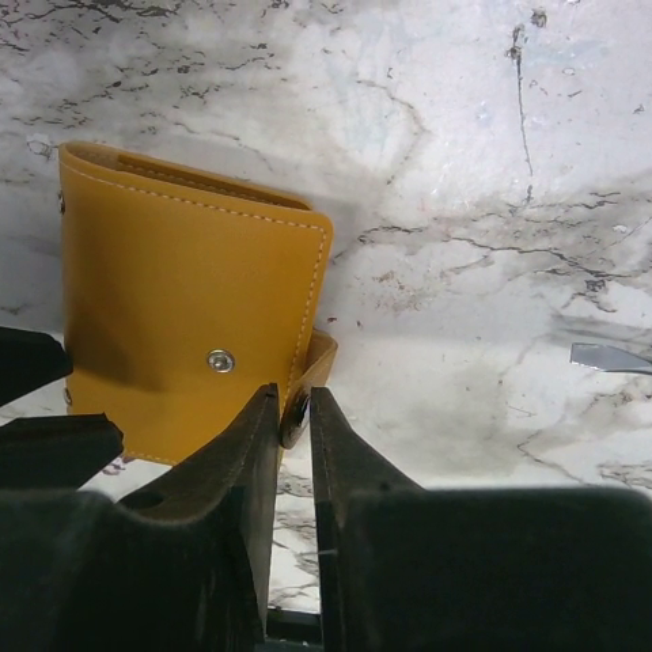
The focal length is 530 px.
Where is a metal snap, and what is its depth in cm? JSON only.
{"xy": [220, 360], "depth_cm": 16.2}
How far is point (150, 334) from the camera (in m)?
0.160
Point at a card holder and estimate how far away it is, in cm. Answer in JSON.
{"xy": [193, 268], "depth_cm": 14.7}
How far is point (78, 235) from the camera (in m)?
0.149
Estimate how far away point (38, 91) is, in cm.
14.7
